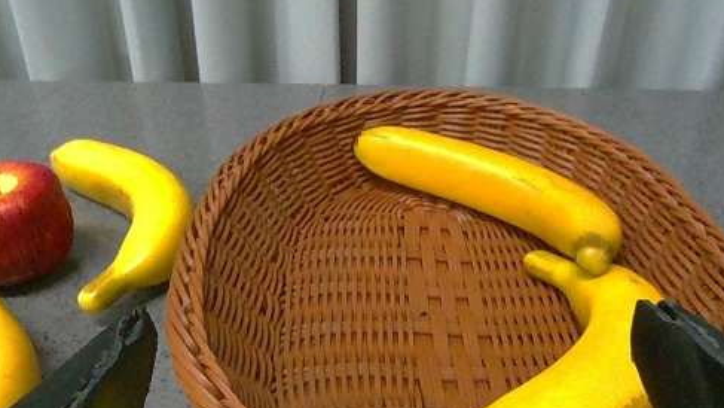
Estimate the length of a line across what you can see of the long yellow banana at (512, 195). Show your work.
Real size ≈ 17.3 cm
Opposite edges: (369, 129), (619, 244)
Apparent size = sqrt((619 - 369)^2 + (244 - 129)^2) = 275 px
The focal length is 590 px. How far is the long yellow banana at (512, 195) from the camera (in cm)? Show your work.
Distance = focal length * real size / apparent size = 590 * 17.3 / 275 = 37.1 cm
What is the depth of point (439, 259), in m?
0.346
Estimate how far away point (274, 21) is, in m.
0.617
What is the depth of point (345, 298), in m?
0.319
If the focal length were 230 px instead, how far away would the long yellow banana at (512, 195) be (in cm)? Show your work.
Distance = focal length * real size / apparent size = 230 * 17.3 / 275 = 14.5 cm
